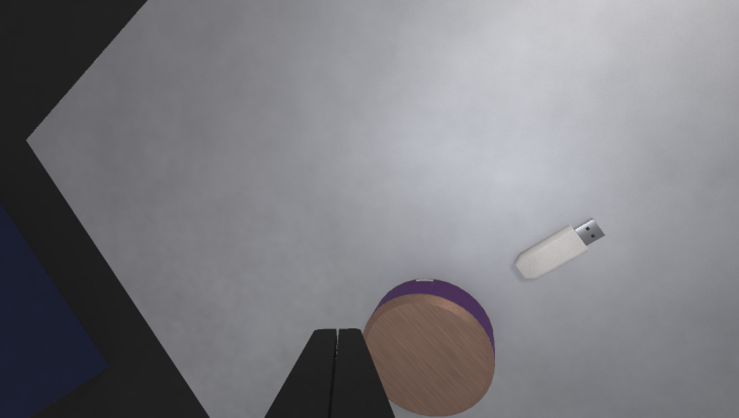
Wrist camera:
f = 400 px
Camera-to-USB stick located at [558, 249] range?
about 24.2 cm
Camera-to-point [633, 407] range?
about 25.5 cm
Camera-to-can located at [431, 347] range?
about 24.9 cm
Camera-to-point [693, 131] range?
about 21.8 cm
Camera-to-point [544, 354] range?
about 26.5 cm
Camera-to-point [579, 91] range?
about 23.0 cm
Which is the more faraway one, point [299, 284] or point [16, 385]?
point [16, 385]
